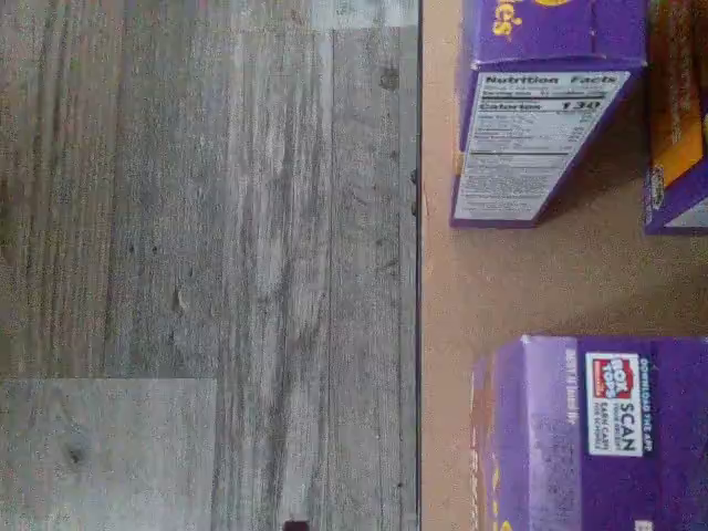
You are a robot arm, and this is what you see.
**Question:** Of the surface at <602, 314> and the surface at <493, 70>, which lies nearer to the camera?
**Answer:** the surface at <493, 70>

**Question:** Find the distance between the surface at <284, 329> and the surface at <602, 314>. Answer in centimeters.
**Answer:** 20.4 cm

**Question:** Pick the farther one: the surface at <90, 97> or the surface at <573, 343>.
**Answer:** the surface at <90, 97>

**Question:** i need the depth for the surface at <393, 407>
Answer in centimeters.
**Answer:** 43.9 cm

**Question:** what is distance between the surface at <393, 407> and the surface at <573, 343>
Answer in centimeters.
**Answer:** 28.1 cm

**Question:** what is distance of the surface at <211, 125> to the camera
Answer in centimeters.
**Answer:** 47.9 cm

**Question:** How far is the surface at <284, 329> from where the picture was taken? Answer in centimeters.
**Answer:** 45.2 cm

